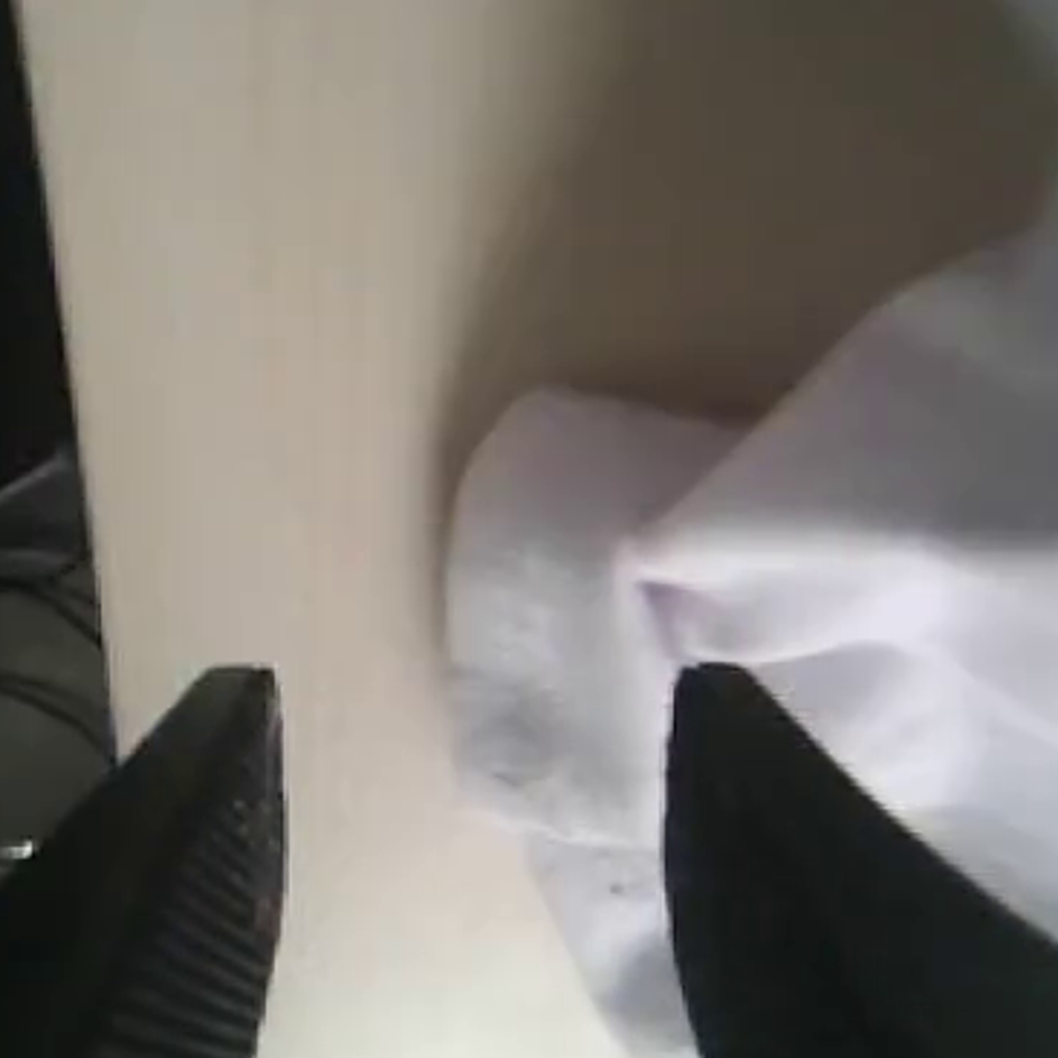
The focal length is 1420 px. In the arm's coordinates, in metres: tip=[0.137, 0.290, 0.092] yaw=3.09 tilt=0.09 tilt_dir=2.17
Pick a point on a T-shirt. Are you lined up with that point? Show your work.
T-shirt: pixel (992, 521)
Going straight down, the gripper lands at: (435, 330)
Offset right in the picture: about 0.079 m
Offset up in the picture: about -0.020 m
Picture right, in the arm's axes = (cos(yaw), sin(yaw)) = (cos(3.09), sin(3.09)) = (-0.999, 0.052)
Picture up, in the arm's axes = (-sin(yaw), cos(yaw)) = (-0.052, -0.999)
Move = offset right * picture right + offset up * picture up = 0.079 * (-0.999, 0.052) + (-0.020) * (-0.052, -0.999) = (-0.078, 0.024) m
Target = tip + move = (0.137, 0.290) + (-0.078, 0.024) = (0.059, 0.314) m
Length of the move = sqrt((-0.078)^2 + 0.024^2) = 0.082 m
Lined up (within 0.02 m)? 0.082 >= 0.02, so no
